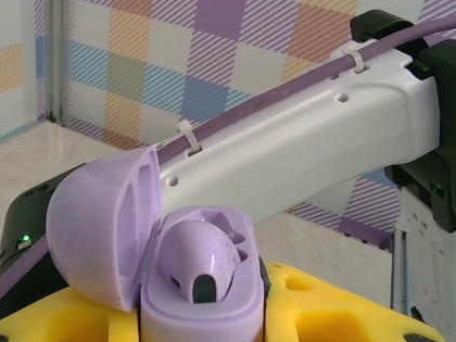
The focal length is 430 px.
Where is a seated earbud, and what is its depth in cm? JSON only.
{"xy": [199, 257], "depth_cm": 7.1}
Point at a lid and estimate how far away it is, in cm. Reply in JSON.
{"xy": [104, 209], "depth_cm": 7.3}
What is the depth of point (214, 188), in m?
0.21
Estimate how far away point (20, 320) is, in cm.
7.1
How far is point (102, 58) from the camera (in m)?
0.88
